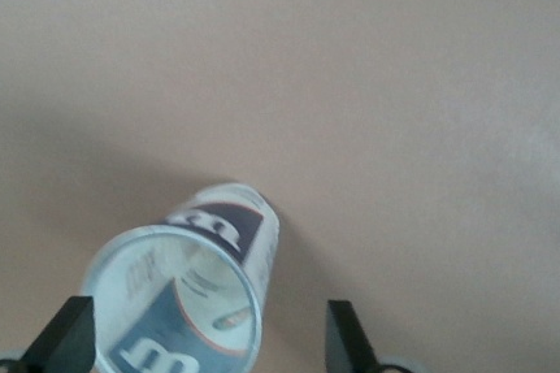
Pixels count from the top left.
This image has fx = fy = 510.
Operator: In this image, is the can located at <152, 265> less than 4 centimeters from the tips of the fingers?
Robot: no
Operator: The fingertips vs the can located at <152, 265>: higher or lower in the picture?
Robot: lower
